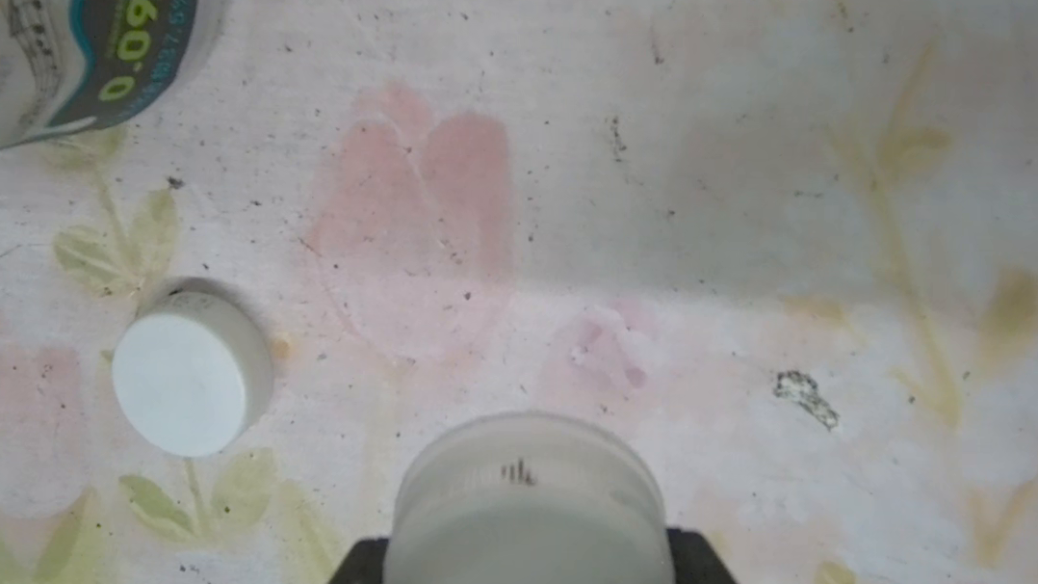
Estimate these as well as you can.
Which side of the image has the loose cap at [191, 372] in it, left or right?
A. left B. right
A
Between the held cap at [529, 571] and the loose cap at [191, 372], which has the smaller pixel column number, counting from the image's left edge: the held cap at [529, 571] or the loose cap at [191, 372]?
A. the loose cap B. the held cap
A
